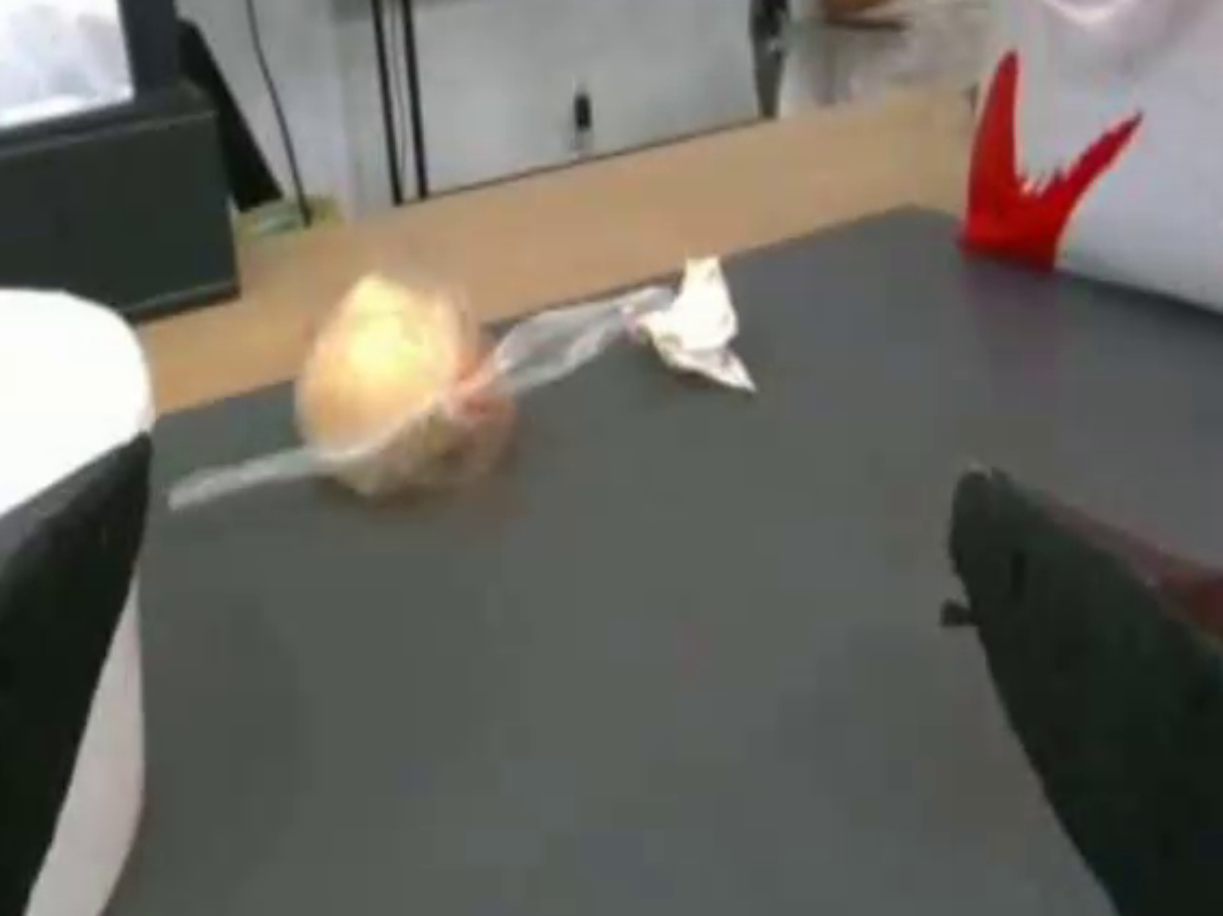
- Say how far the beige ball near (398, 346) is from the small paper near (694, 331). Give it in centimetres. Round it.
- 15 centimetres
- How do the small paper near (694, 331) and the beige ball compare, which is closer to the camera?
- the beige ball
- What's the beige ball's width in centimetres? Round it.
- 8 centimetres
